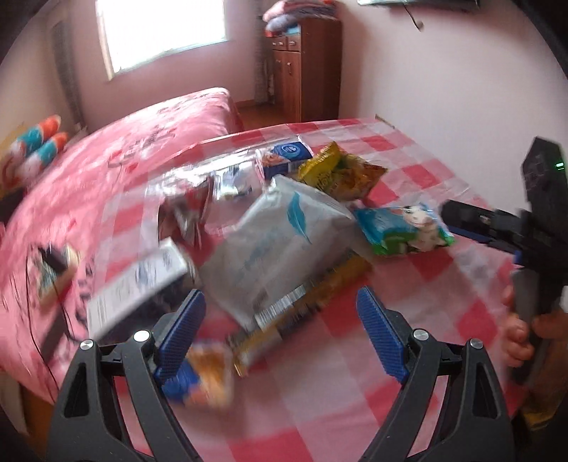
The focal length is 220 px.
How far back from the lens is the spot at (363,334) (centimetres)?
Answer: Approximately 15.8 centimetres.
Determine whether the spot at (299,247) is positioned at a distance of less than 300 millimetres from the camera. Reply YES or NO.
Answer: YES
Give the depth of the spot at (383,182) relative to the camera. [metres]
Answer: I'd estimate 0.281 metres.
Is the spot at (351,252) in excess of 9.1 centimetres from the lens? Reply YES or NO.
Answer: YES
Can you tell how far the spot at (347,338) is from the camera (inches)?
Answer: Its depth is about 6.2 inches.
